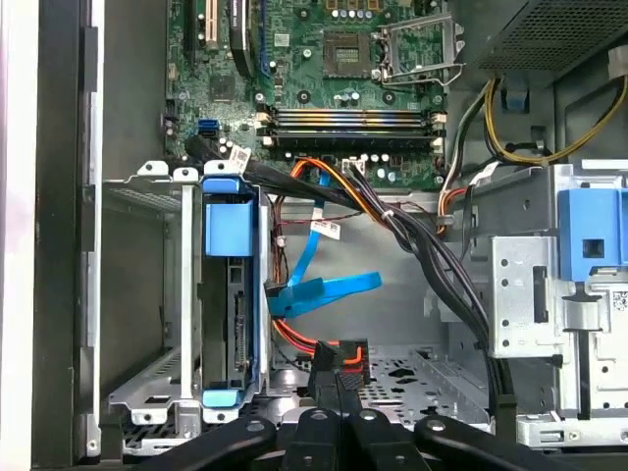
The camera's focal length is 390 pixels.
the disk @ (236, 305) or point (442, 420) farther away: The disk @ (236, 305).
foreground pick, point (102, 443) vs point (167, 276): Point (102, 443).
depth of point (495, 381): 8.3 inches.
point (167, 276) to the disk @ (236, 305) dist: 6.7 inches.
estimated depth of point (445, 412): 8.8 inches.
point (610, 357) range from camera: 7.7 inches.
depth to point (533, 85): 13.7 inches.
